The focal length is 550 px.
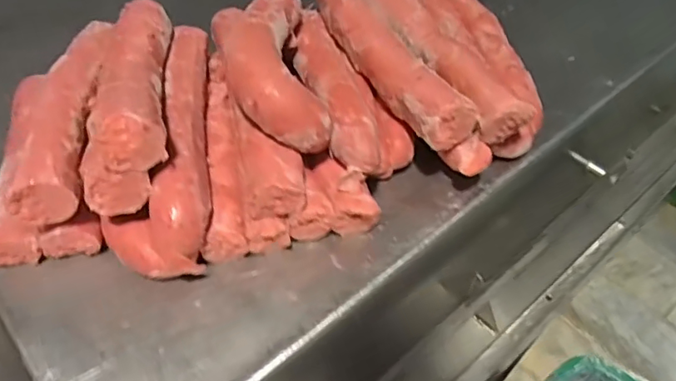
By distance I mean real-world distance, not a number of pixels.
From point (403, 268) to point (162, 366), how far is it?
170 millimetres

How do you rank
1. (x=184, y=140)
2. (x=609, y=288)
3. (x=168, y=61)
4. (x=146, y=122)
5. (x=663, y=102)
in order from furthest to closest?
(x=609, y=288)
(x=663, y=102)
(x=168, y=61)
(x=184, y=140)
(x=146, y=122)

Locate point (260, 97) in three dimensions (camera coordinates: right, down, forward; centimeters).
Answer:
(-4.9, -5.8, 34.4)

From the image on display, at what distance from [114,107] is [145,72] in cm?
5.9

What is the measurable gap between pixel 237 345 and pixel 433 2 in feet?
1.173

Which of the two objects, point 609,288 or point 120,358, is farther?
point 609,288

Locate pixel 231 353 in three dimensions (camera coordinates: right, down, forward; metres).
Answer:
(-0.067, 0.103, 0.347)

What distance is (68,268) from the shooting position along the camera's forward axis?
390 mm

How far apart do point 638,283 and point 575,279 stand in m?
1.195

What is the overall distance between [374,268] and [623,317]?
1.438 meters

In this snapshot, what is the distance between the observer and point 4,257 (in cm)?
37.5

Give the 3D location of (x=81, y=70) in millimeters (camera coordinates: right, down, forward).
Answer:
(-199, -93, 426)

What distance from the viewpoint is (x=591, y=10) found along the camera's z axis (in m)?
0.683

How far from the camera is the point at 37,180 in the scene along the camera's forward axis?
331 millimetres

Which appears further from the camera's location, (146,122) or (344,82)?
(344,82)

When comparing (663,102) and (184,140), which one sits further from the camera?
(663,102)

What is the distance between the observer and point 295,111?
0.345m

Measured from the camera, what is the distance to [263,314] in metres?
0.365

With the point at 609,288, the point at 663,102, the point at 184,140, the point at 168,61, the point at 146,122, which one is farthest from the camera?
the point at 609,288

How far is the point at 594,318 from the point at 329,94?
1.408m

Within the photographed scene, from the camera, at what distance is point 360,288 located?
0.374 m

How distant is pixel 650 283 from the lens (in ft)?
5.158

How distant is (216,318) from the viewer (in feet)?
1.190
